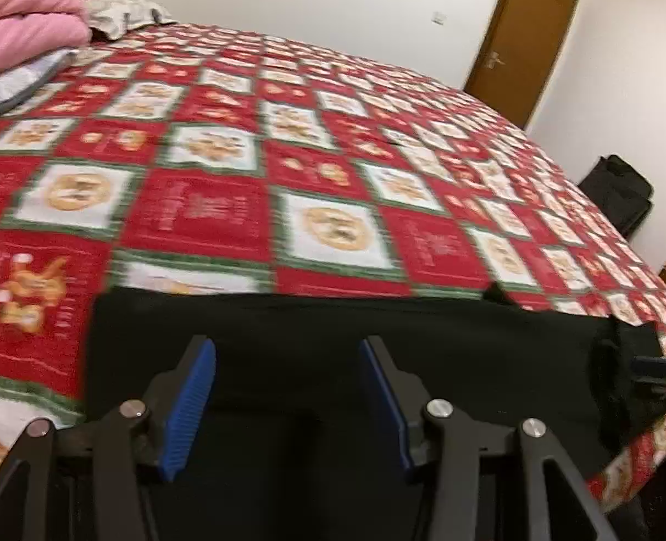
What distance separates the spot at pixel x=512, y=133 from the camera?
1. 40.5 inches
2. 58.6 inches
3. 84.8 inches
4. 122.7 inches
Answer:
1
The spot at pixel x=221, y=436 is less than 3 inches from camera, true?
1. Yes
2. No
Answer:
2
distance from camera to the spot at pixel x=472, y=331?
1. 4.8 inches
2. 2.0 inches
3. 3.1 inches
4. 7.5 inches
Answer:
4
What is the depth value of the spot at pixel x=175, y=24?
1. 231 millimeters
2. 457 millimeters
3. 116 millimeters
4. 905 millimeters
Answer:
4
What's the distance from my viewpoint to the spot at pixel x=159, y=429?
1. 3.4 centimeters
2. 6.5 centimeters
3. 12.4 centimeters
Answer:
2
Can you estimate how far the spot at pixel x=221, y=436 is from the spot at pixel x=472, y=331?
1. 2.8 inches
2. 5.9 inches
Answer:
2
